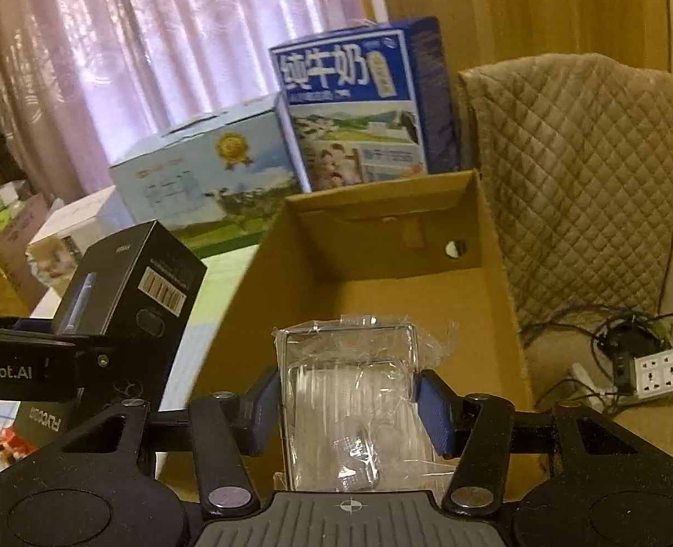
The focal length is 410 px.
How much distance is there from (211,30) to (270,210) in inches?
41.48

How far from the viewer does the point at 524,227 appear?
62.2cm

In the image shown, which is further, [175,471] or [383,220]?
[383,220]

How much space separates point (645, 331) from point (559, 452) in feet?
2.69

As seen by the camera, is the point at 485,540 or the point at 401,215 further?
the point at 401,215

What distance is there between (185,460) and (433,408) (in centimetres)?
16.5

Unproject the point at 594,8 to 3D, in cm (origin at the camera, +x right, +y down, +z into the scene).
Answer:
(40.0, -42.1, 45.4)

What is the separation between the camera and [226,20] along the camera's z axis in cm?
122.2

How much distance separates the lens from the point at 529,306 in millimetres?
720

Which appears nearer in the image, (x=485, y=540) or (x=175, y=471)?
(x=485, y=540)

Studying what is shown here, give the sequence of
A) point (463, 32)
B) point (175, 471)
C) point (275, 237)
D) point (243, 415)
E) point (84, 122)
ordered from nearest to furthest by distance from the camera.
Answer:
point (243, 415) → point (175, 471) → point (275, 237) → point (463, 32) → point (84, 122)

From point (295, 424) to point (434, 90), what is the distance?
0.46m

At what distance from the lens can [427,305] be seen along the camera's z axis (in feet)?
1.48

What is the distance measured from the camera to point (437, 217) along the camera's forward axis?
436mm

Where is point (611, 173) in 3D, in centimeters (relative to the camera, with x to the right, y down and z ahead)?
(45.5, -16.9, 56.3)

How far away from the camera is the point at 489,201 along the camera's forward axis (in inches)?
24.06

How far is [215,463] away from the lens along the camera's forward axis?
2.62 inches

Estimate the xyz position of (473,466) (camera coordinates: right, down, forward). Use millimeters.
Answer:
(24, 34, 65)

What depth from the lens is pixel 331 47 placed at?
46.7 centimetres

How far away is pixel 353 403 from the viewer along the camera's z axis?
135 millimetres

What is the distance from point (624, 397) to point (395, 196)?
0.53m

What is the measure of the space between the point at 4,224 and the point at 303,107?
1420 millimetres

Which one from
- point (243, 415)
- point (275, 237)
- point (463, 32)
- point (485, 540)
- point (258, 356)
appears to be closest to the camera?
point (485, 540)
